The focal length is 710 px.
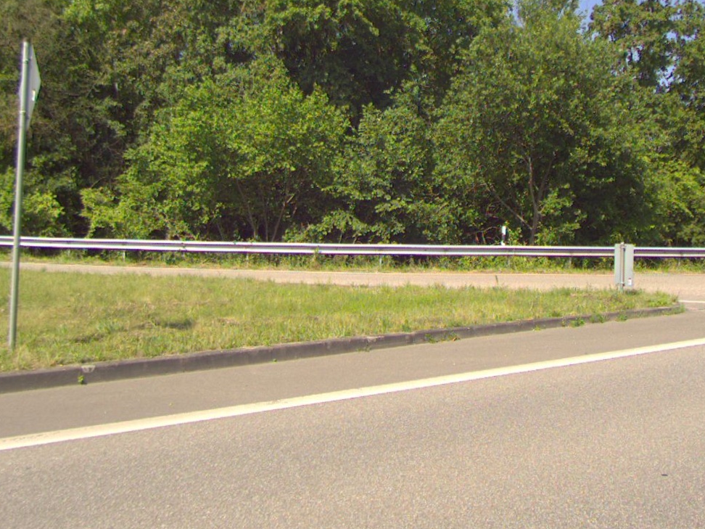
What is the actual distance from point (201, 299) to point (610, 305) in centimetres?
637

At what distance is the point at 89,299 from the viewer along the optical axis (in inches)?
382

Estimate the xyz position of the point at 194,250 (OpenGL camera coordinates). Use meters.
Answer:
(-4.84, 0.42, -21.72)

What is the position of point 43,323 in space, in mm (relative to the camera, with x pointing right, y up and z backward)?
(-3416, -619, -7927)

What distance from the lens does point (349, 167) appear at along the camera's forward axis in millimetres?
27376

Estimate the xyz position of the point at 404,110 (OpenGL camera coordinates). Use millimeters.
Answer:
(2338, 6653, -31823)

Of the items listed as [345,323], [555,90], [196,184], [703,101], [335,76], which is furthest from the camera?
[703,101]

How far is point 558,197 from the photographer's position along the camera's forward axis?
2561 centimetres

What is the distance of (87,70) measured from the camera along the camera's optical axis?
3570cm

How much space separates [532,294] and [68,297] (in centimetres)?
718

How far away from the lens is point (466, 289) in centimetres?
1258

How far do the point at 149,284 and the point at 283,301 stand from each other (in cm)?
245

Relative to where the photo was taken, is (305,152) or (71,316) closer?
(71,316)

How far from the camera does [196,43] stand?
108 ft

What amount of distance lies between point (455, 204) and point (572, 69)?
687 centimetres

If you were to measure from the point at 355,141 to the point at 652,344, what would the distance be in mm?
20372

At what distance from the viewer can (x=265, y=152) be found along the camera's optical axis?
86.8 ft

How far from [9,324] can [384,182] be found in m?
20.8

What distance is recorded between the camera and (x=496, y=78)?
2520 centimetres

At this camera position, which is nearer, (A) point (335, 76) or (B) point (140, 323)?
(B) point (140, 323)

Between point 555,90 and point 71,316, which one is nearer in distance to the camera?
point 71,316

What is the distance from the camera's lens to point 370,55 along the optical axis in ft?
105

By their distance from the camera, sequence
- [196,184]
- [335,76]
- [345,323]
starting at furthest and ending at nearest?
1. [335,76]
2. [196,184]
3. [345,323]
